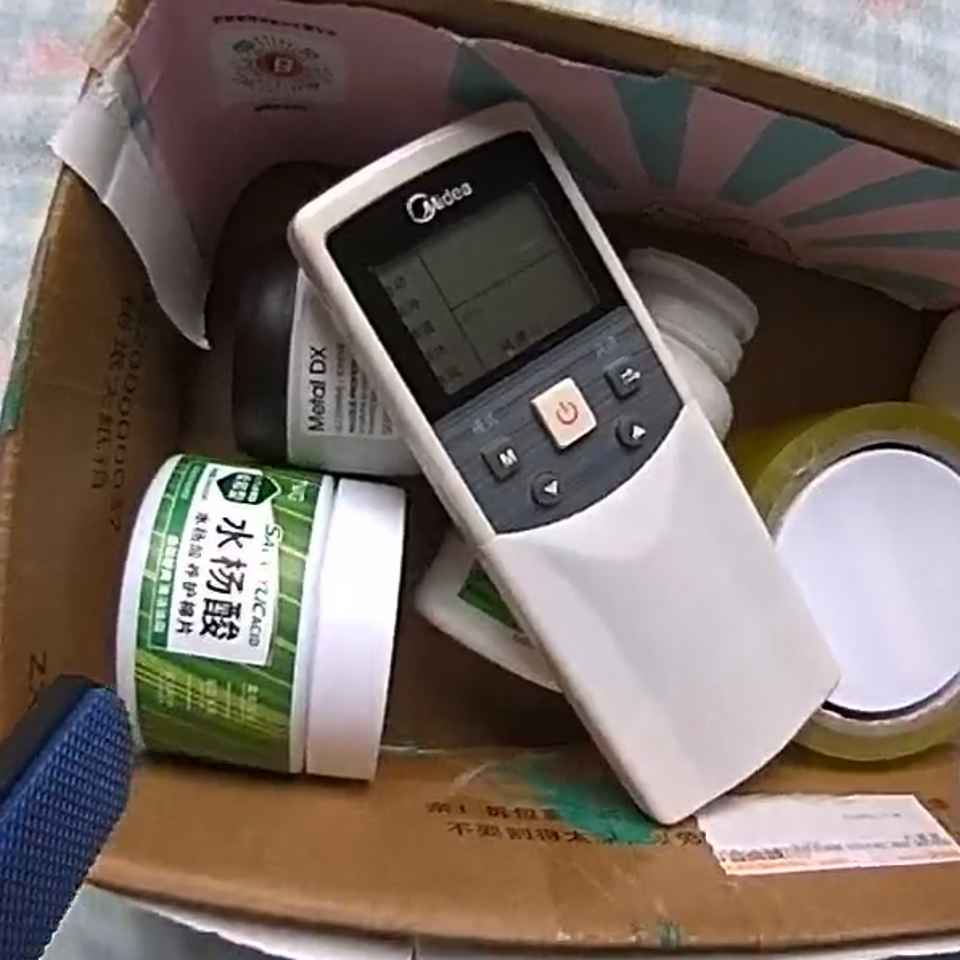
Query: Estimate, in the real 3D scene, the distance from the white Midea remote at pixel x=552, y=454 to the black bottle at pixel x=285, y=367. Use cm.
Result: 6.0
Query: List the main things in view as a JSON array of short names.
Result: ["cardboard box", "remote control", "jar with green label", "dark bottle with white label", "roll of clear tape", "white ridged plastic object", "blue gripper finger"]
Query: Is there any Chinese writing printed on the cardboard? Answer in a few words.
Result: Yes, there is.
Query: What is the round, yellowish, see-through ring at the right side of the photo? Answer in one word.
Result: Tape
